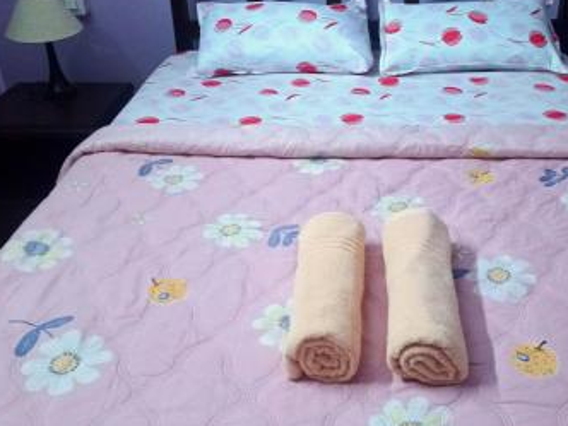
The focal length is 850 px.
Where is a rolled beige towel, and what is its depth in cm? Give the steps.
Pixel: (421, 301)
Edges: (411, 211), (433, 384)
Size in the image = √((433 − 411)² + (384 − 211)²) = 174 px
True size ≈ 35.2 cm
Depth = focal length × true size / size in the image = 850 × 35.2 / 174 = 172.0 cm
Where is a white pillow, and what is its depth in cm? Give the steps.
Pixel: (469, 36)
Edges: (382, 36), (556, 40)
Size in the image = √((556 − 382)² + (40 − 36)²) = 174 px
True size ≈ 58.0 cm
Depth = focal length × true size / size in the image = 850 × 58.0 / 174 = 283.3 cm
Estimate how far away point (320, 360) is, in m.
1.643
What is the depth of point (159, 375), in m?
1.673
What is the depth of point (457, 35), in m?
2.802
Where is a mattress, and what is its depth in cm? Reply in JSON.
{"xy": [366, 100], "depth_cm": 262.0}
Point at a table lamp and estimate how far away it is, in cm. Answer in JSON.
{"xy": [45, 29], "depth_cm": 274.5}
